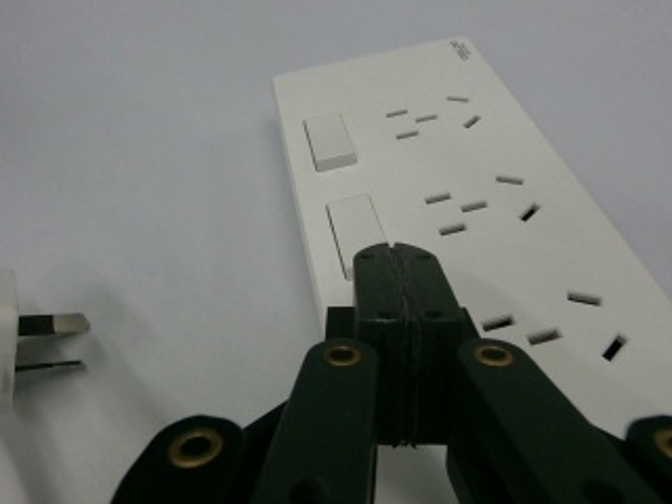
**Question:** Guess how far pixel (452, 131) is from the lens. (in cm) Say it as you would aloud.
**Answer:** fifteen centimetres

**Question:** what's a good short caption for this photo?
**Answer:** robot gripper over a power strip

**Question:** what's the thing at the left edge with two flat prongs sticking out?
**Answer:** it looks like an electrical plug, only partly in view.

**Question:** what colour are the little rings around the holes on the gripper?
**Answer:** they're a brassy gold colour.

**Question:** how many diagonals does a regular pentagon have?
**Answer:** a regular pentagon has five diagonals.

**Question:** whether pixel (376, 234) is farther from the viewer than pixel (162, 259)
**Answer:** no

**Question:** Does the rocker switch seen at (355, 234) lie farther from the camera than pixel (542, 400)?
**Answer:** yes

